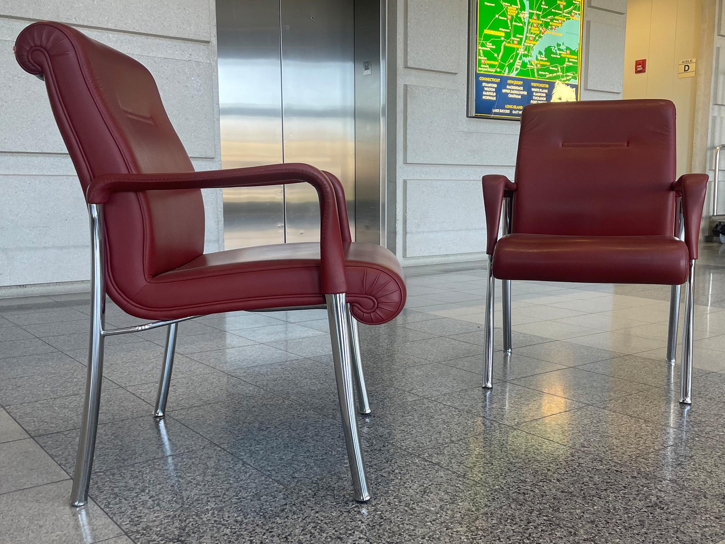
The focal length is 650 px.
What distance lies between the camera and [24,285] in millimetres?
3570

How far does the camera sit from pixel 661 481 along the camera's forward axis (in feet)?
4.15

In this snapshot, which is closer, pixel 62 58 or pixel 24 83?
pixel 62 58

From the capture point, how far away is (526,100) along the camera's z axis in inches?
219

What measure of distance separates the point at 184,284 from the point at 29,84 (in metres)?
2.91

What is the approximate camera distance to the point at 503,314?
227cm

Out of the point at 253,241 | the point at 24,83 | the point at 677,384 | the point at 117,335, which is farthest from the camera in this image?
the point at 253,241

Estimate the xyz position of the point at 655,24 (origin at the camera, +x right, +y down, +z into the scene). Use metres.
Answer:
(3.50, -2.95, 7.70)

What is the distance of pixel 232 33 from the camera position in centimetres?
428

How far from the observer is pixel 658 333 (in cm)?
262

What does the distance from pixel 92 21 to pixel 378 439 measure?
3.17 m

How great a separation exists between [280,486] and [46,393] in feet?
3.12

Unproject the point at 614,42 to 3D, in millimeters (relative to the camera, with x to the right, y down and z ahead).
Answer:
(2390, -2182, 6133)

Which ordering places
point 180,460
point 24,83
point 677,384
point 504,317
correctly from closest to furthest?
point 180,460 → point 677,384 → point 504,317 → point 24,83

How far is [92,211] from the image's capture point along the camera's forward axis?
117 centimetres

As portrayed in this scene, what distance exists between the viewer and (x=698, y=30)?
7.22m

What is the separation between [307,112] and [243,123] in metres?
0.50

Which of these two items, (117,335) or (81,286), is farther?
(81,286)

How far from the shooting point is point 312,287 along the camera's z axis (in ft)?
3.84

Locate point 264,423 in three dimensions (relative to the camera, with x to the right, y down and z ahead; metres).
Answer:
(-0.25, 0.38, 1.62)

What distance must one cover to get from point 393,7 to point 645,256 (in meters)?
3.60

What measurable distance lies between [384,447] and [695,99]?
7.31 meters

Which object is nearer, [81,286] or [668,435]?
[668,435]
